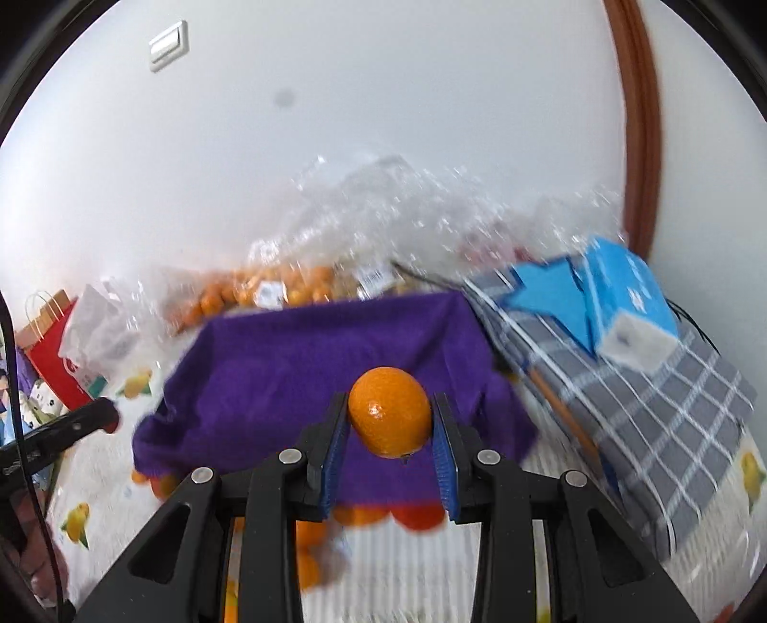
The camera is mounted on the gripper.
Operator: What width must the gripper clear to close on the small orange seen at x=389, y=411?
Robot: Approx. 3.0 cm.
Operator: If I'm looking through this camera, how far away is the purple towel seen at x=257, y=377?
Robot: Approx. 29.9 cm.
Operator: Tell me the distance from the viewpoint to the small orange seen at x=389, y=411.
Robot: Approx. 10.1 cm.
